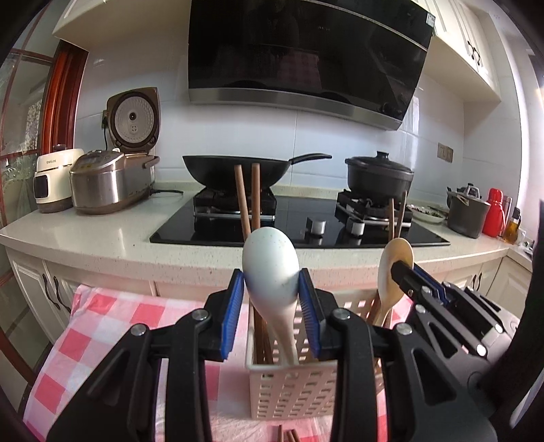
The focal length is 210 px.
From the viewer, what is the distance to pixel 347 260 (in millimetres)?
366

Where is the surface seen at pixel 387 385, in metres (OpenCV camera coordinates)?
(0.043, 0.060, 0.051)

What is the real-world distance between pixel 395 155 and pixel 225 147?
32.75 inches

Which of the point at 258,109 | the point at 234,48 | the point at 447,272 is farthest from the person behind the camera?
the point at 258,109

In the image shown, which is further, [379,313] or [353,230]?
[353,230]

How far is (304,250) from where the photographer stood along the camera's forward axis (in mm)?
395

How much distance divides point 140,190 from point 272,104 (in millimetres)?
569

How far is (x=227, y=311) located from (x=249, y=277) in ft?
0.12

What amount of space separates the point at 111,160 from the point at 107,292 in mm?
358

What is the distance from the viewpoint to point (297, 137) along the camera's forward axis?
2.720 ft

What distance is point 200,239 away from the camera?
391mm

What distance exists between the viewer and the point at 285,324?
11.7 centimetres

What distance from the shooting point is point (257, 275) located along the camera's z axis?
0.374 feet

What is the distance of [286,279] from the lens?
0.374 ft

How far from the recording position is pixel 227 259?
0.34 metres

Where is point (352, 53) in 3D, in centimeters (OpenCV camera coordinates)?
(29.2, -61.1, 52.6)

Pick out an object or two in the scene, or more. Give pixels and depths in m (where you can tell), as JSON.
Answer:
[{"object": "pale spoon", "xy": [272, 272], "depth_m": 0.113}, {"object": "checked table", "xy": [102, 326]}, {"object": "white basket", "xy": [289, 391], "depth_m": 0.128}]

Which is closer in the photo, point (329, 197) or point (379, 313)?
point (379, 313)
